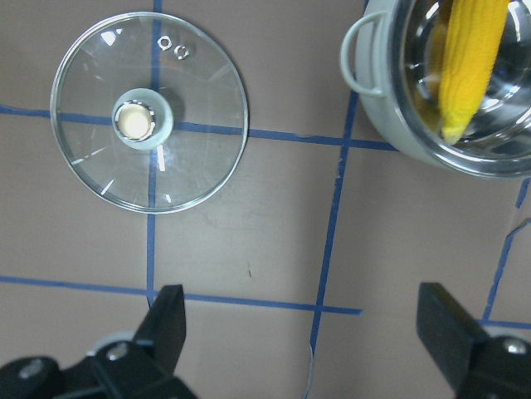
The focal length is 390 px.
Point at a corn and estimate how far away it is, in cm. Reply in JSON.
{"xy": [468, 66], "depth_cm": 37.2}
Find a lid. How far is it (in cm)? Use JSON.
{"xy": [192, 149], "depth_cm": 49.1}
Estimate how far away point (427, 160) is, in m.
0.397
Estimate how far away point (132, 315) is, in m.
0.557
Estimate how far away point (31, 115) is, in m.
0.479
